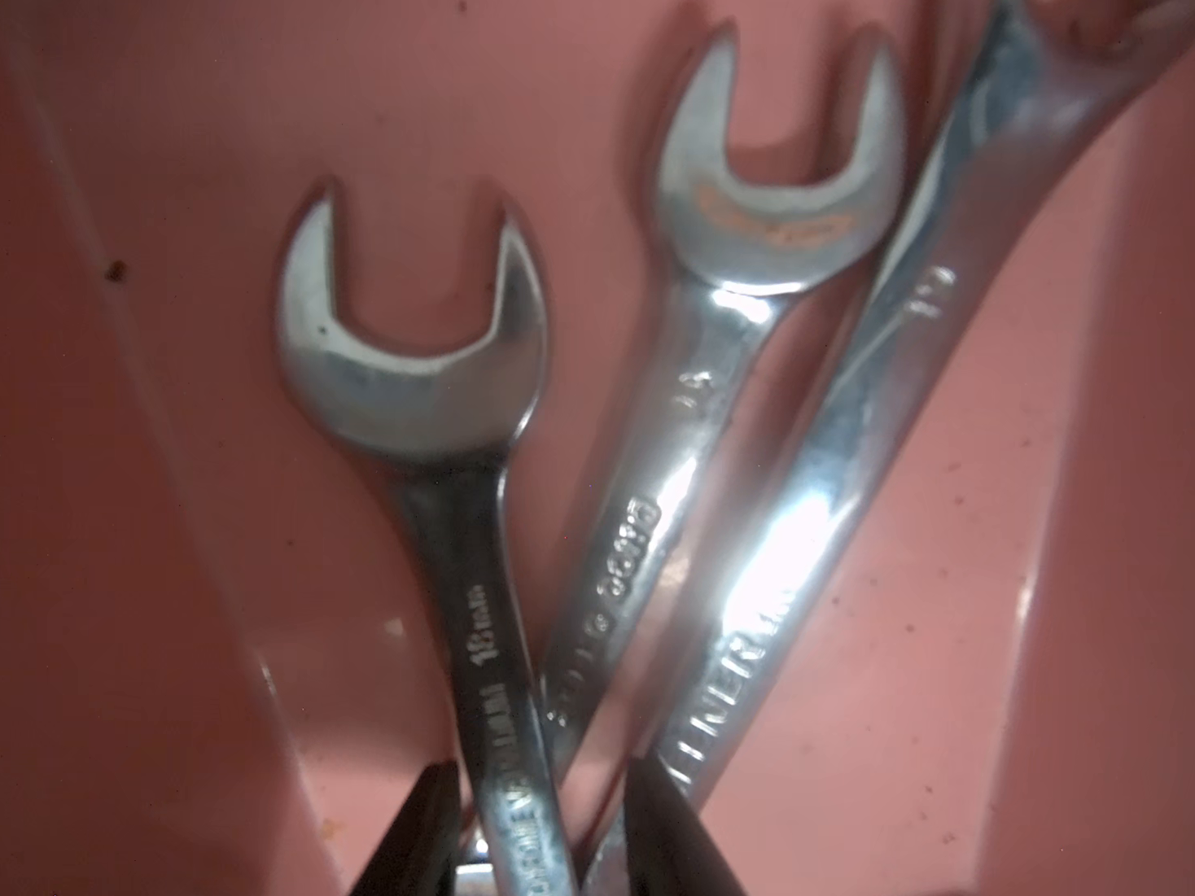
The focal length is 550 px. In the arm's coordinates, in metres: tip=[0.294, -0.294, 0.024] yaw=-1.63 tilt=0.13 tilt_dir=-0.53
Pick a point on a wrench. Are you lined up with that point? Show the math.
Wrench: at (421, 370)
Going straight down, the gripper lands at: (551, 767)
Gap right in the picture: about -0.017 m
Gap up in the picture: about 0.066 m
Picture right, in the arm's axes = (cos(yaw), sin(yaw)) = (cos(-1.63), sin(-1.63)) = (-0.059, -0.998)
Picture up, in the arm's axes = (-sin(yaw), cos(yaw)) = (0.998, -0.059)
Move = gap right * picture right + gap up * picture up = -0.017 * (-0.059, -0.998) + 0.066 * (0.998, -0.059) = (0.067, 0.013) m
New position = tip + move = (0.294, -0.294) + (0.067, 0.013) = (0.361, -0.281) m
Length of the move = sqrt(0.067^2 + 0.013^2) = 0.068 m
Lined up (within 0.02 m)? 0.068 >= 0.02, so no
